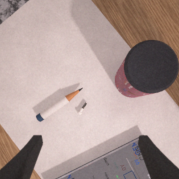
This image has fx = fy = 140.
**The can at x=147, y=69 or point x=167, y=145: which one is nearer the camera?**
The can at x=147, y=69.

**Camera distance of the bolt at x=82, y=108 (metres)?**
0.296 m.

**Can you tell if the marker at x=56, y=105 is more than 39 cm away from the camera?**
Nope.

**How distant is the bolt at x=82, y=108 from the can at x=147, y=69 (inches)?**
6.0 in.

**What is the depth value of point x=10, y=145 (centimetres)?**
30.4 cm.

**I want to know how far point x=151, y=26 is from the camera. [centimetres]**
32.0 cm.

